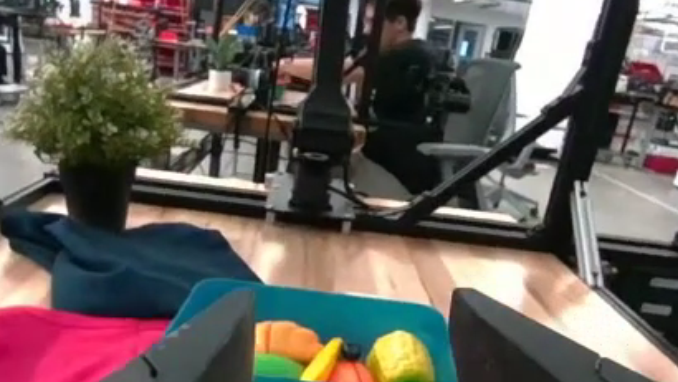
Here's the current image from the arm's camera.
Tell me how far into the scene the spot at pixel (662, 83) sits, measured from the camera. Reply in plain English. The scene depth at the spot at pixel (662, 83) is 5102 mm.
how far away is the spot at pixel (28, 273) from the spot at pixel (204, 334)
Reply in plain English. From the spot at pixel (204, 334) to the spot at pixel (28, 273) it is 510 mm.
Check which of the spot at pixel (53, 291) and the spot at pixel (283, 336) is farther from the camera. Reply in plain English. Checking the spot at pixel (53, 291) against the spot at pixel (283, 336), the farther from the camera turns out to be the spot at pixel (53, 291).
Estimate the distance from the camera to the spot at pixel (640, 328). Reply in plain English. The camera sees the spot at pixel (640, 328) at a depth of 595 mm.
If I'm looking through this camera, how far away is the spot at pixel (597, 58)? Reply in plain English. The camera's distance to the spot at pixel (597, 58) comes out to 725 mm.
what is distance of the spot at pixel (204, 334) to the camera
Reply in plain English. Relative to the camera, the spot at pixel (204, 334) sits at a depth of 79 mm.
